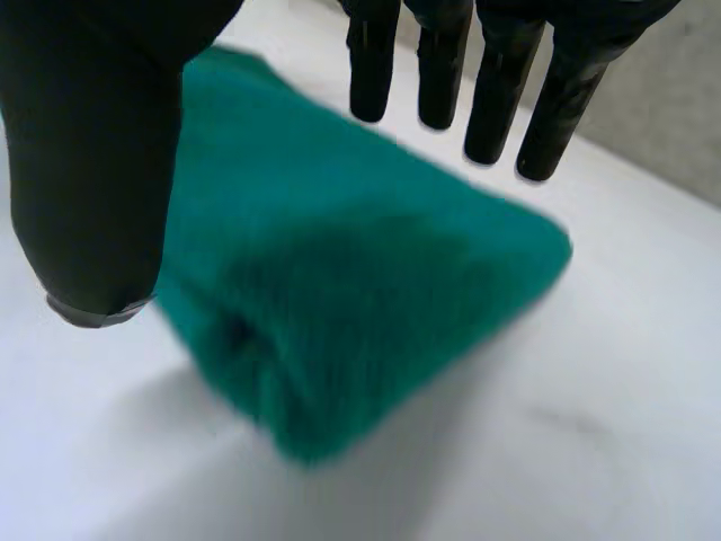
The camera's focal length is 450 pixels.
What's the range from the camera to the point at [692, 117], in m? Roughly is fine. Maybe 0.52 m.
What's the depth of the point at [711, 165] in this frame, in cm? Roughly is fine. Estimated at 52 cm.
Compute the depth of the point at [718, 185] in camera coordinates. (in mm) About 524 mm.
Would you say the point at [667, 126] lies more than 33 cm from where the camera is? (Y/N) Y
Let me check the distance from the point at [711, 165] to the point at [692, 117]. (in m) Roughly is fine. Around 0.06 m.
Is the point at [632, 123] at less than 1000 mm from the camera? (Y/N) Y
